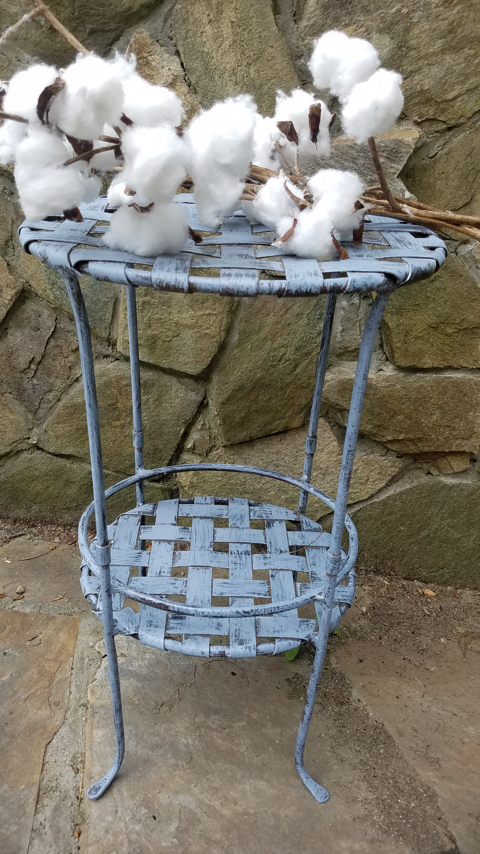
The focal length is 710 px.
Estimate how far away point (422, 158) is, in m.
0.77
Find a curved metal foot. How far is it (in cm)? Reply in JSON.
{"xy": [116, 706], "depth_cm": 66.1}
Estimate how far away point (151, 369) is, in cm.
88.8
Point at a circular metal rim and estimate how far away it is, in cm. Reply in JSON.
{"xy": [211, 609], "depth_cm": 61.7}
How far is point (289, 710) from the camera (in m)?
0.77
